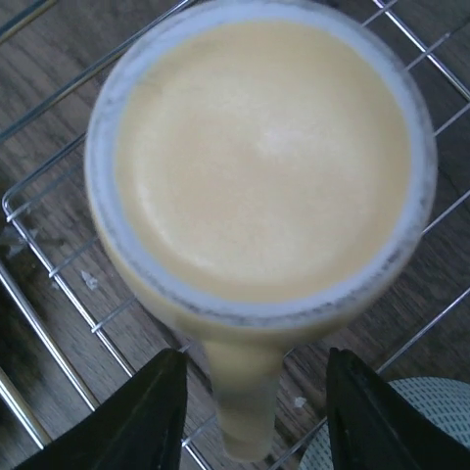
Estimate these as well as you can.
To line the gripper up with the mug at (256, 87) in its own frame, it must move 7 centimeters up.
